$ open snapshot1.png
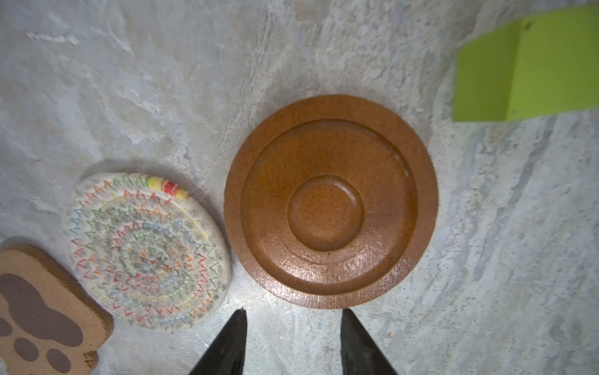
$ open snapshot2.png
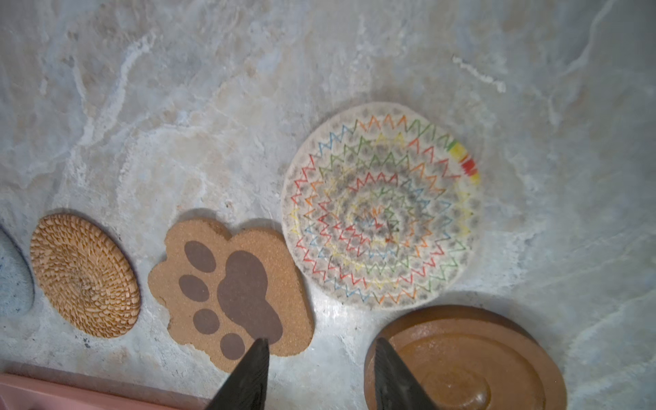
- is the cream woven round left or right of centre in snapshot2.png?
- Left
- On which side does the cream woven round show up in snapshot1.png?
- Left
